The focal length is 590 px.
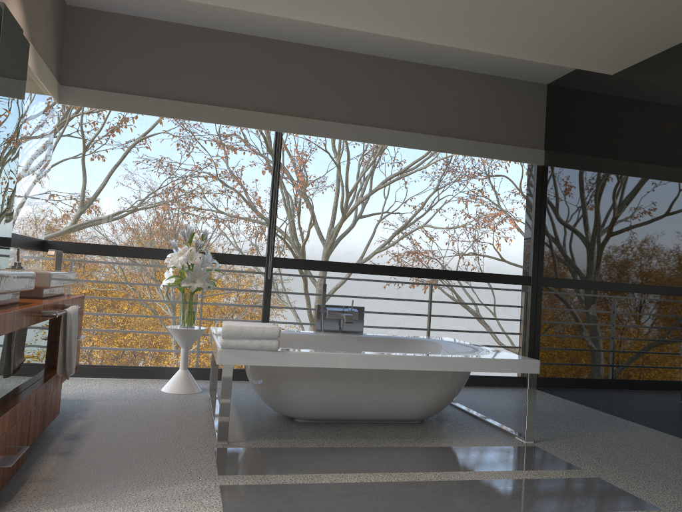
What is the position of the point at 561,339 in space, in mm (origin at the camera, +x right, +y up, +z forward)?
(1998, -804, 5344)

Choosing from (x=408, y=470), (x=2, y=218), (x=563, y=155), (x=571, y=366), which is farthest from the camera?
(x=563, y=155)

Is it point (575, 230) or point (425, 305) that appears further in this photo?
point (425, 305)

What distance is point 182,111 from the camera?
4.98 m

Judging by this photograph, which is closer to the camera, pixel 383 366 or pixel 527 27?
pixel 383 366

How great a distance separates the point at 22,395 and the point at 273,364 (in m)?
1.21

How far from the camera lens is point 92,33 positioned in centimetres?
484

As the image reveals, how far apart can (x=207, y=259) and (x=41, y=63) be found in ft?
5.91

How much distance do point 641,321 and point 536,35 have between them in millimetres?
2258

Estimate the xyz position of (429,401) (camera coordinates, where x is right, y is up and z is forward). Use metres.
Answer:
(0.57, -0.97, 3.78)

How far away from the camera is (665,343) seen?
4193mm

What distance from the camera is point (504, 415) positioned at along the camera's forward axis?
439cm

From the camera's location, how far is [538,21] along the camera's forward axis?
4.07m

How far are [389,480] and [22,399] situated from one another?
1675 millimetres

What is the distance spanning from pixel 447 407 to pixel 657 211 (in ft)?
7.01

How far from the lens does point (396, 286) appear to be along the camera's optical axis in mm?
7065

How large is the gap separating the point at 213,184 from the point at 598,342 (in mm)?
4419

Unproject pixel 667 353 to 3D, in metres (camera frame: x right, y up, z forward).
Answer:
(2.30, -0.73, 4.17)

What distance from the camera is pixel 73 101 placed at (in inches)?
188

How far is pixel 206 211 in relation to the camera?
6839 mm

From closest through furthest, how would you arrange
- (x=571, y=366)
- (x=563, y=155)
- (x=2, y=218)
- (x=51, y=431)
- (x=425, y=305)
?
1. (x=51, y=431)
2. (x=2, y=218)
3. (x=571, y=366)
4. (x=563, y=155)
5. (x=425, y=305)

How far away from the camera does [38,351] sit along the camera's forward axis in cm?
296

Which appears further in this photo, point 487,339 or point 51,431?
point 487,339
